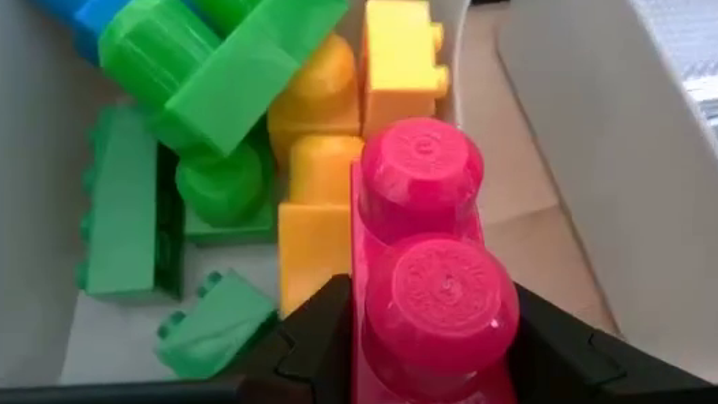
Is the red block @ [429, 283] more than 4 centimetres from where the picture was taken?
yes
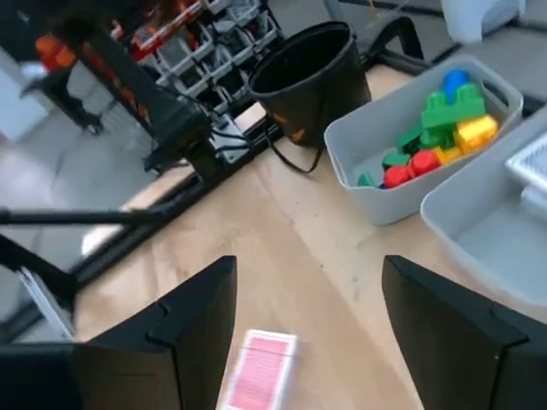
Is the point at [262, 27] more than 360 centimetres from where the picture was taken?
no
